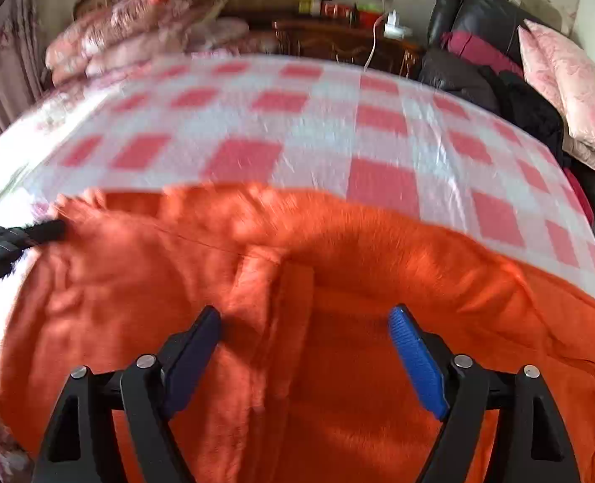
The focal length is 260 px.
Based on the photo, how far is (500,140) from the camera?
266mm

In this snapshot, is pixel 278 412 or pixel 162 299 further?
pixel 162 299

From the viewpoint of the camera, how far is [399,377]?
0.11 m

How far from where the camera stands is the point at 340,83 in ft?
0.98

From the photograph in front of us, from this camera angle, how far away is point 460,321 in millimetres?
120

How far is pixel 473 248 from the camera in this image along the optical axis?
124 mm

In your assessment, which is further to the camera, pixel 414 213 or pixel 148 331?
pixel 414 213

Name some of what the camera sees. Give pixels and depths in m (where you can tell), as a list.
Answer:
- pants (346, 266): 0.128 m
- black chair (490, 21)
- pink cushion (578, 98)

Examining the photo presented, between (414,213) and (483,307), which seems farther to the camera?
(414,213)

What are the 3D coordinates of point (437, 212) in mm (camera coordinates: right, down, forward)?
(107, -23, 178)

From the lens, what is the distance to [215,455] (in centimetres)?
8.4

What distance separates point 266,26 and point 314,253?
1.42 m

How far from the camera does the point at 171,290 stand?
0.408 ft

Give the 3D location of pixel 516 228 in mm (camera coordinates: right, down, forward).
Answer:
(202, -12, 175)

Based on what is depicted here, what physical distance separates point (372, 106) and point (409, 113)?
0.157 feet

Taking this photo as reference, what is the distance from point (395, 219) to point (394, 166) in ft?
0.32

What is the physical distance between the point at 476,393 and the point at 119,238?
183 mm

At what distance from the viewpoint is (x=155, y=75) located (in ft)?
1.11
